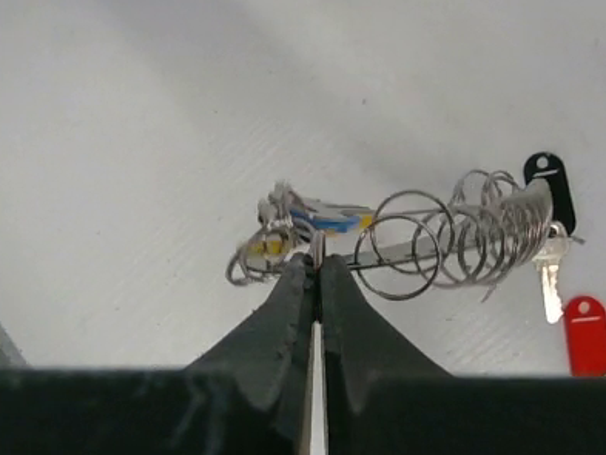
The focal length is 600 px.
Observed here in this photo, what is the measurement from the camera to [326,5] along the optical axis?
35.4cm

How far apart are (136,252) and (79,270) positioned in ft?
0.124

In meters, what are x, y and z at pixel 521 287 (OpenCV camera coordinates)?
(0.117, 0.032, 0.319)

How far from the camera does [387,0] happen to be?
1.139 feet

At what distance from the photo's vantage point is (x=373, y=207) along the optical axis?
0.338m

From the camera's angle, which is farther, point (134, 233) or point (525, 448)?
point (134, 233)

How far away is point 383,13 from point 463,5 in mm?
47

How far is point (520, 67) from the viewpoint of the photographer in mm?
330

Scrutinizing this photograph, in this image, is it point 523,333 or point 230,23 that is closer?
point 523,333

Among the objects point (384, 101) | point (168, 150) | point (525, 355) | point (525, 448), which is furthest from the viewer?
point (168, 150)

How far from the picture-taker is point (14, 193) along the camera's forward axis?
381mm

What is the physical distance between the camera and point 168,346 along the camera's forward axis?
1.157ft

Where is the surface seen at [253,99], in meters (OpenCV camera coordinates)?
(-0.029, -0.077, 0.357)

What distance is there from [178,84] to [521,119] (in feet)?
0.671

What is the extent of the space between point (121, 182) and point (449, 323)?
0.210 m

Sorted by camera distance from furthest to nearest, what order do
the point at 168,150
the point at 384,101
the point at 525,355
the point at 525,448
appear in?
1. the point at 168,150
2. the point at 384,101
3. the point at 525,355
4. the point at 525,448

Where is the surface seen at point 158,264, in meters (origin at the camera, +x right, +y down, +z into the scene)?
(-0.085, 0.022, 0.359)

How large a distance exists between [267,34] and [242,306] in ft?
0.532

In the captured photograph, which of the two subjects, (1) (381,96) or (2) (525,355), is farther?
(1) (381,96)

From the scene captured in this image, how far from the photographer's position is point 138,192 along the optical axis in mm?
365

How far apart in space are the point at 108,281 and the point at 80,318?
28 millimetres

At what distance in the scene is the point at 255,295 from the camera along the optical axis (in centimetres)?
34.6

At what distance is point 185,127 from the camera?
0.363 metres
